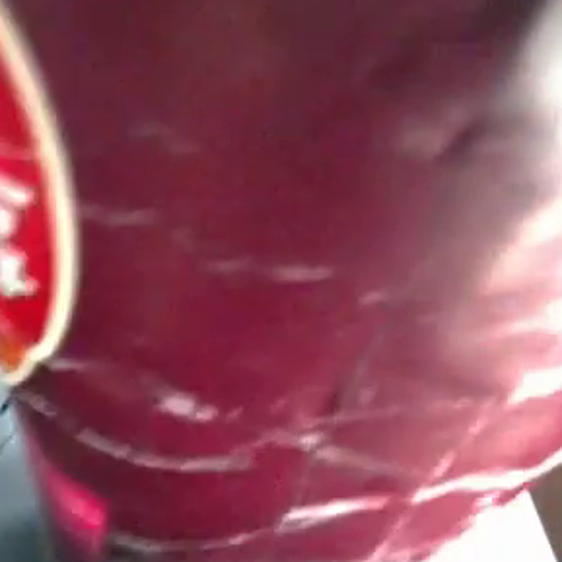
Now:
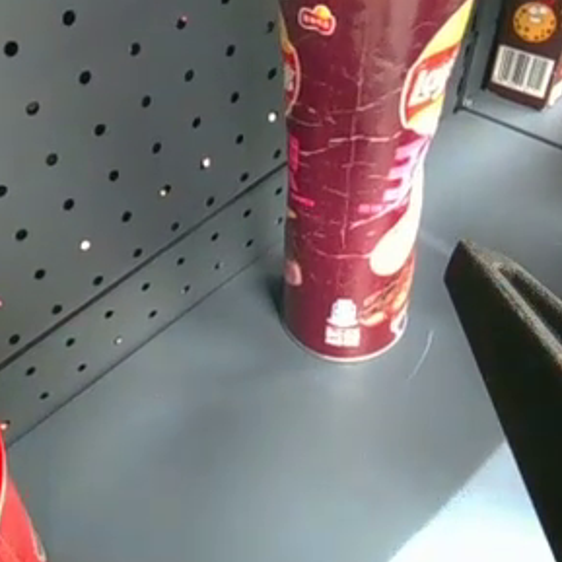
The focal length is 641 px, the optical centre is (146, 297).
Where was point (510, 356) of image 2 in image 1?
on the gripper
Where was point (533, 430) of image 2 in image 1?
on the gripper
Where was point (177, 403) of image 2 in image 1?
out of view
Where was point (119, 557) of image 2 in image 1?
out of view
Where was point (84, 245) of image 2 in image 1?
out of view
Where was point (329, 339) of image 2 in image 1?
out of view
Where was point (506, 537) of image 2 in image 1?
out of view
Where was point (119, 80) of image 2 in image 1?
out of view
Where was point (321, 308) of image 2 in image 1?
out of view
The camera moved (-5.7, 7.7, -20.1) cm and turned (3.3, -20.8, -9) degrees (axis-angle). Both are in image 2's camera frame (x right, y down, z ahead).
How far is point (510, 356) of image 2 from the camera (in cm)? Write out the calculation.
Match in image 1: it moves with the camera, so can't triangulate
Depth by eye ≈ 10.3 cm
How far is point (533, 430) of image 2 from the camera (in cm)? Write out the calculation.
Match in image 1: it moves with the camera, so can't triangulate
Depth by eye ≈ 9.7 cm
